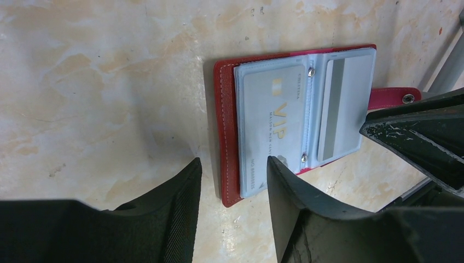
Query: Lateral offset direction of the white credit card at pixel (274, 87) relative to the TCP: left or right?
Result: right
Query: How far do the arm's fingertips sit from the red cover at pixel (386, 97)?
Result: ~17.8 cm
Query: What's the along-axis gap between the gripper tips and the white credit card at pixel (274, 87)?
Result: ~3.9 cm
